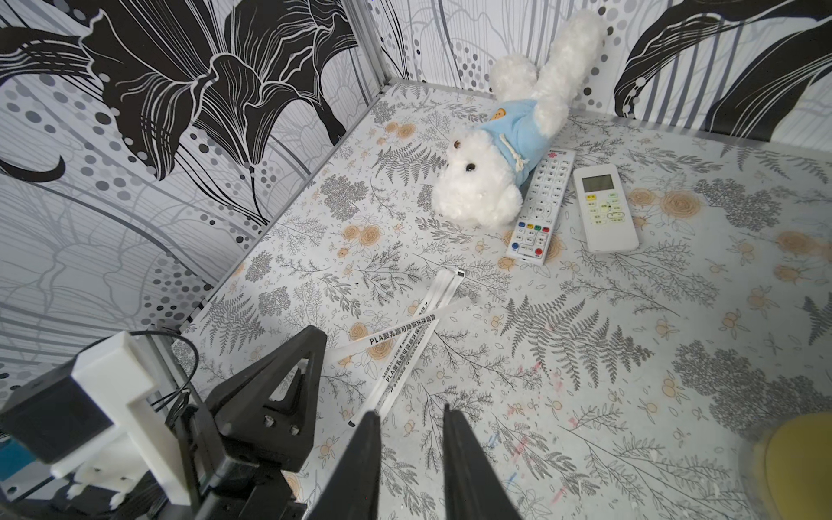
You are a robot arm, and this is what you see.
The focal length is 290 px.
Prompt: Will a move to the left bring the gripper farther from the white plush toy?
(a) Yes
(b) No
Response: a

Prompt: in the photo, which way should the gripper shift sideways to get out of the way of the long white remote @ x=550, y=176?
(a) left
(b) right
Response: a

Prompt: For the gripper to back away from the white plush toy, is the correct image-space direction up or down?
(a) up
(b) down
Response: b

Prompt: Does a forward translation of 82 centimeters leave the gripper's fingertips short of the point level with the white plush toy?
(a) No
(b) Yes
Response: a

